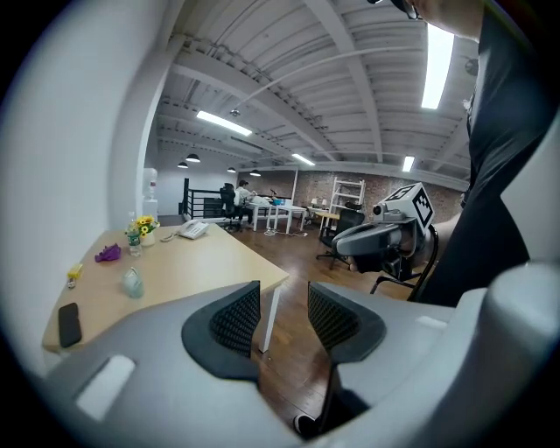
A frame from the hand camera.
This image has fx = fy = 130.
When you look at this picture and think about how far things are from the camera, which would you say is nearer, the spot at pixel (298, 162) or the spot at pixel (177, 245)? The spot at pixel (177, 245)
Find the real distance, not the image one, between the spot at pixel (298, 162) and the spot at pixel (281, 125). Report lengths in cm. 237 cm
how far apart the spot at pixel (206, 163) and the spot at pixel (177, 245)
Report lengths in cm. 572 cm
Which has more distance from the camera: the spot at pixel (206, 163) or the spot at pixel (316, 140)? The spot at pixel (206, 163)
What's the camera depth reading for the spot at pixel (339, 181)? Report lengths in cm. 462 cm
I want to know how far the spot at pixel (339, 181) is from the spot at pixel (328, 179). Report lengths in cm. 54 cm
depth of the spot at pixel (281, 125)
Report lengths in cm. 316 cm
